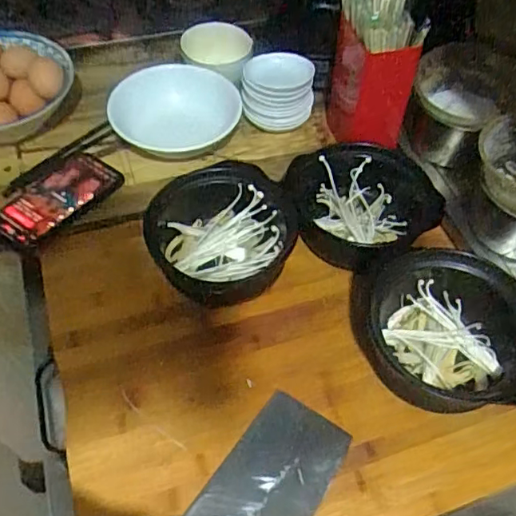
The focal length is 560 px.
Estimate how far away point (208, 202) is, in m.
0.63
